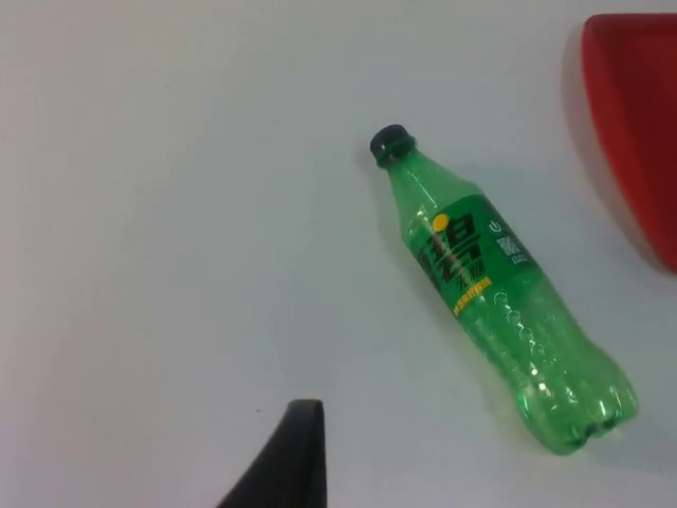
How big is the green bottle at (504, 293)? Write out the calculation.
True size ≈ 24.4 cm
Endpoints: (392, 125), (599, 435)
Apparent size = √((599 − 392)² + (435 − 125)²) = 373 px
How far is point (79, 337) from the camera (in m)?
0.410
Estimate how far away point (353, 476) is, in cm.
37.6
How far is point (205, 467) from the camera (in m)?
0.374
